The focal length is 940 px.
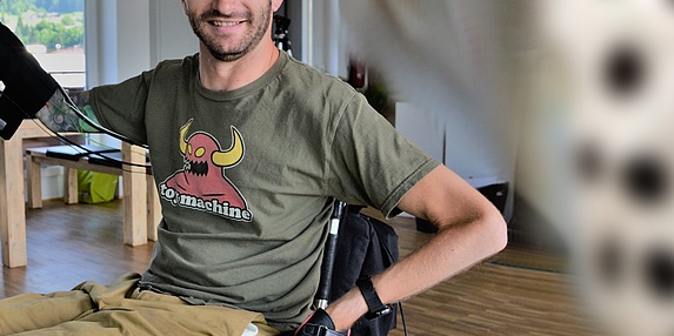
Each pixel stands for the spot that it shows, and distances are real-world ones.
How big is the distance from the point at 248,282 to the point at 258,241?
0.05m

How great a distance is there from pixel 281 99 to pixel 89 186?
12.5 feet

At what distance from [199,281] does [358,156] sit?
0.27m

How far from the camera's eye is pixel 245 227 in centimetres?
117

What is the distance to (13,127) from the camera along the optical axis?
1264 mm

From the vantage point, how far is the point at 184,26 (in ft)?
5.24

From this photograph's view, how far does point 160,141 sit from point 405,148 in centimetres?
40

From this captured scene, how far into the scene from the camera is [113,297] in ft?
3.88

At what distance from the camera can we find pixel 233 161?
1153mm

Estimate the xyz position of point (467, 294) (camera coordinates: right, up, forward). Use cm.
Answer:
(40, -39, 288)

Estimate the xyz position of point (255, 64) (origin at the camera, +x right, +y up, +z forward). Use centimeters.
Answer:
(-10, 13, 116)

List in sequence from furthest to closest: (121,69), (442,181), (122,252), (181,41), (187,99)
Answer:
(122,252) → (121,69) → (181,41) → (187,99) → (442,181)

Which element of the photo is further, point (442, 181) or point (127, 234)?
point (127, 234)

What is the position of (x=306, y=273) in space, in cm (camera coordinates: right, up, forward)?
(-4, -13, 117)

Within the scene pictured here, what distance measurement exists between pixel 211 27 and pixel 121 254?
258cm

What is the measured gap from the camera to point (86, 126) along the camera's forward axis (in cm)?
128

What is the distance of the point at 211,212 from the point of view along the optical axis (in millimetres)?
1169

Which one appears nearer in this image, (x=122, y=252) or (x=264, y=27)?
(x=264, y=27)

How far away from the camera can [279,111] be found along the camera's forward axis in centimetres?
114

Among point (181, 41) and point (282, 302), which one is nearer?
point (282, 302)

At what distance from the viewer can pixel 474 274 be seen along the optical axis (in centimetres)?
308

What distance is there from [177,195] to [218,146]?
9cm

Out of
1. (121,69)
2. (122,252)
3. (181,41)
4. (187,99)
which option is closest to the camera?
(187,99)
